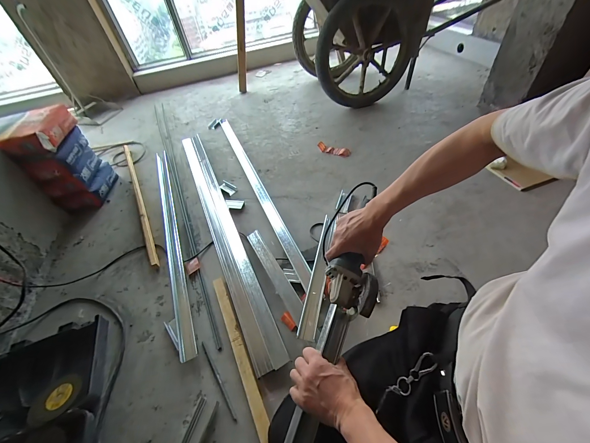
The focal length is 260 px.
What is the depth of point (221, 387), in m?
0.699
